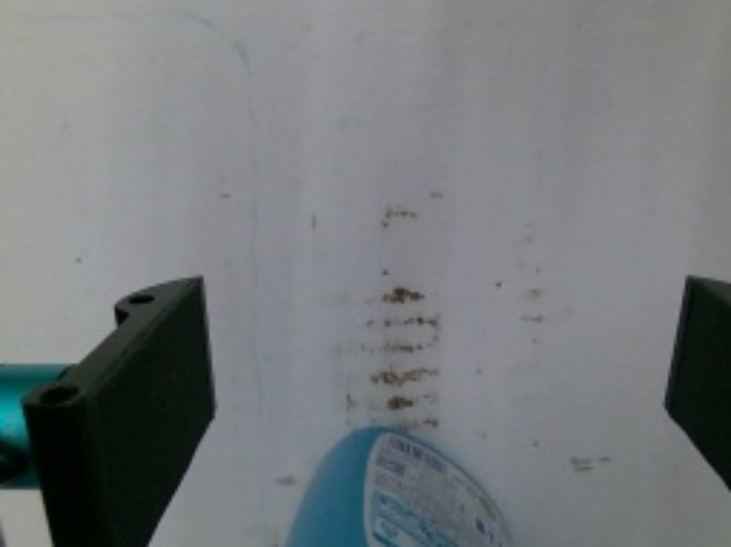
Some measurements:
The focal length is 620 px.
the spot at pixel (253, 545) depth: 271 millimeters.
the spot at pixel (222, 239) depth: 266 millimeters.
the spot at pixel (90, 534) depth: 73 millimeters.
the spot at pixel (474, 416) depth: 259 millimeters.
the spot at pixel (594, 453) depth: 254 millimeters.
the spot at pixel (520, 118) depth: 252 millimeters.
